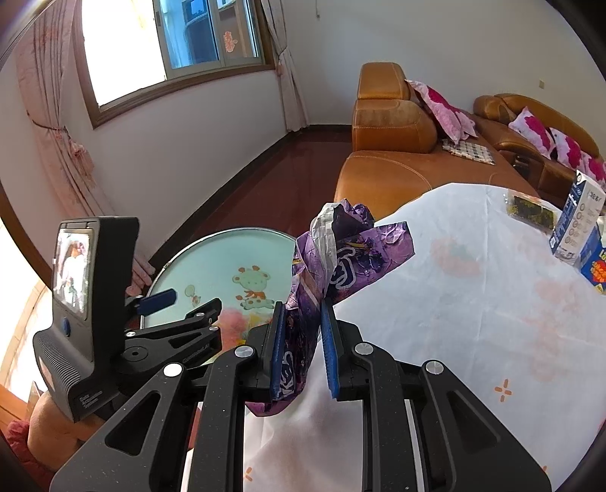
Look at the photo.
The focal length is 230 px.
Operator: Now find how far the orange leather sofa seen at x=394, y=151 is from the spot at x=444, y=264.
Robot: 36.4 in
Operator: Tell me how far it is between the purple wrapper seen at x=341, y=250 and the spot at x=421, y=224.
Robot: 7.0 in
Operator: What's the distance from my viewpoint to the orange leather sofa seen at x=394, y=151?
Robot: 37.6 in
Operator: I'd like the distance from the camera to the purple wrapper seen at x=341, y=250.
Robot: 4.9 in
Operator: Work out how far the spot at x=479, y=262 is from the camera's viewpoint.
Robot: 8.0 in
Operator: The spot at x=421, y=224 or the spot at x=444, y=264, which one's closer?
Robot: the spot at x=444, y=264
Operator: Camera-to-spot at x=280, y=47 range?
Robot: 65.1 in
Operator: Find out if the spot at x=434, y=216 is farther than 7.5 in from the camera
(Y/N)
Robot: Y
